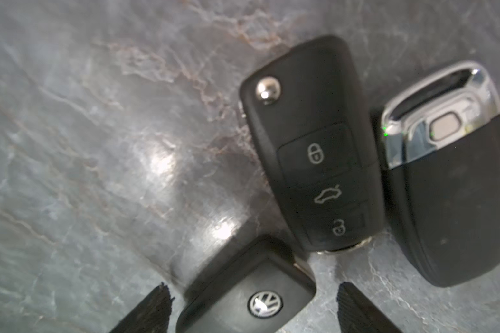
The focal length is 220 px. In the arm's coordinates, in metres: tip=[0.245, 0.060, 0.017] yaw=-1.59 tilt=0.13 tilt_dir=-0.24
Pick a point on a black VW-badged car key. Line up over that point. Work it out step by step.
Black VW-badged car key: pixel (239, 303)
Spot straight below the gripper: (253, 299)
Error right in the image ~ -0.006 m
Error up in the image ~ 0.010 m
Image right, in the arm's axes = (cos(yaw), sin(yaw)) = (cos(-1.59), sin(-1.59)) = (-0.019, -1.000)
Image up, in the arm's axes = (-sin(yaw), cos(yaw)) = (1.000, -0.019)
Move = error right * image right + error up * image up = -0.006 * (-0.019, -1.000) + 0.010 * (1.000, -0.019) = (0.010, 0.006) m
New position = tip + move = (0.245, 0.060) + (0.010, 0.006) = (0.255, 0.066) m
Distance to move = sqrt(0.010**2 + 0.006**2) = 0.012 m
Lined up before moving (within 0.02 m)? 0.012 < 0.02, so yes
